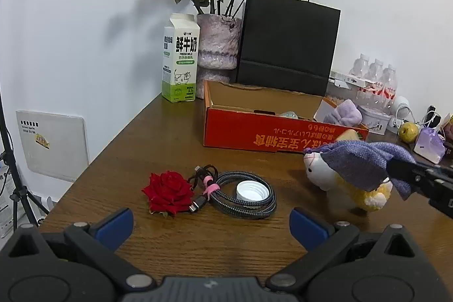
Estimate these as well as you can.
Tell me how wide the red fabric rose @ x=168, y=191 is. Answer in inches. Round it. A grasp on the red fabric rose @ x=168, y=191 requires a jaw opening of about 2 inches.
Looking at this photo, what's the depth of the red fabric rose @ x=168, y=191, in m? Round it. From the viewpoint of this photo, the red fabric rose @ x=168, y=191 is 0.26 metres away.
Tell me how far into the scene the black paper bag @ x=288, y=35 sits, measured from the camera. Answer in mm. The black paper bag @ x=288, y=35 is at a depth of 577 millimetres.
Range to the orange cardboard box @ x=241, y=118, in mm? The orange cardboard box @ x=241, y=118 appears at a camera distance of 399 millimetres.
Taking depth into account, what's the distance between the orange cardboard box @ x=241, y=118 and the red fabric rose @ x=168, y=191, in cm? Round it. Straight-line distance, the orange cardboard box @ x=241, y=118 to the red fabric rose @ x=168, y=191: 19 centimetres.
